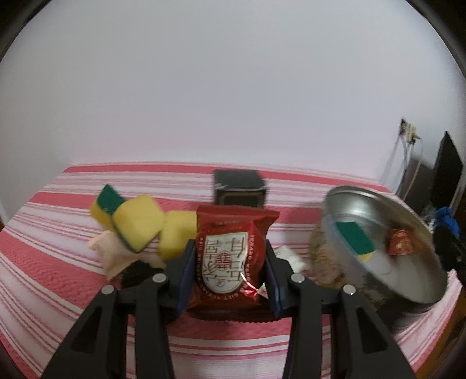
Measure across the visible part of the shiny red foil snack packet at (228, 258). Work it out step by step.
True size: about 3.9 cm
Edge pixels: (196, 256), (264, 262)
Apparent size = sqrt((264 - 196)^2 + (262 - 256)^2) = 68 px
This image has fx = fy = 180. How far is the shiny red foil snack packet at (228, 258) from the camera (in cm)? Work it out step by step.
Distance = focal length * true size / apparent size = 180 * 3.9 / 68 = 10.3 cm
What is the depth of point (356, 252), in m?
0.186
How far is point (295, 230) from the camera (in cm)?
29.2
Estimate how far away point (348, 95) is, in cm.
40.4
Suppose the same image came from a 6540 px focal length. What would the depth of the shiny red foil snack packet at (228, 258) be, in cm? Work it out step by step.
Distance = focal length * true size / apparent size = 6540 * 3.9 / 68 = 375.1 cm
